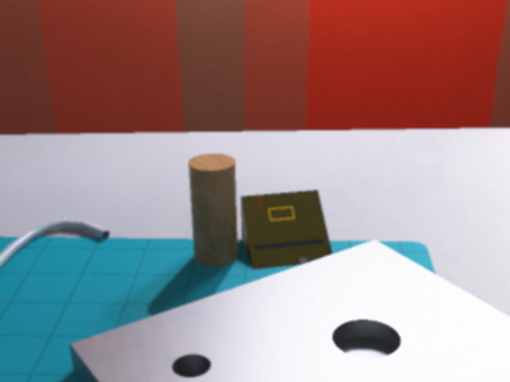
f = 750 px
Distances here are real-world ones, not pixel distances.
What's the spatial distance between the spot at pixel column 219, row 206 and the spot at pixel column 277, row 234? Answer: 4.9 centimetres
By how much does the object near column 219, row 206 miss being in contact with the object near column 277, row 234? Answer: 0.6 centimetres
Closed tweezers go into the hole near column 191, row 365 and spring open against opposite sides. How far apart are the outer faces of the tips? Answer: 1.8 centimetres
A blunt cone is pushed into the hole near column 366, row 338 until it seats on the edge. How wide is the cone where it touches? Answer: 3.5 centimetres
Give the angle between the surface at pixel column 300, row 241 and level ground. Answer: 35 degrees
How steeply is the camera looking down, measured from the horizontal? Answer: 24 degrees
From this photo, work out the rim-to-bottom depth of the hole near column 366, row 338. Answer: 1.1 centimetres
